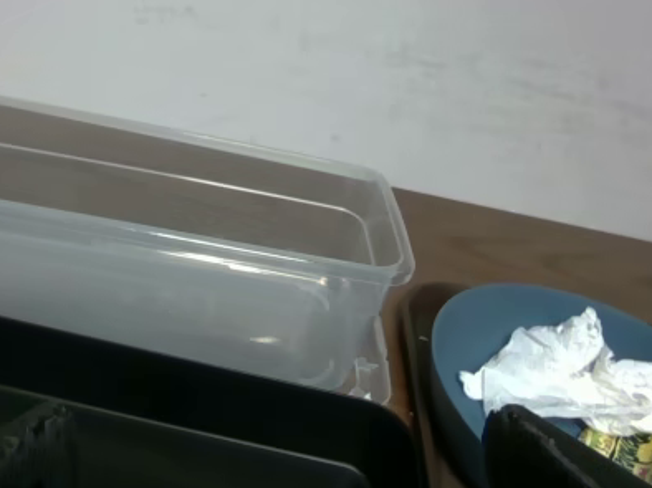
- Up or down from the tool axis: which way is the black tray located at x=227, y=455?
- It's down.
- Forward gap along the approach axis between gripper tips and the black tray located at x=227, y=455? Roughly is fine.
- 5 inches or so.
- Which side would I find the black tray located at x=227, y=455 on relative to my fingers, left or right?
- The black tray located at x=227, y=455? left.
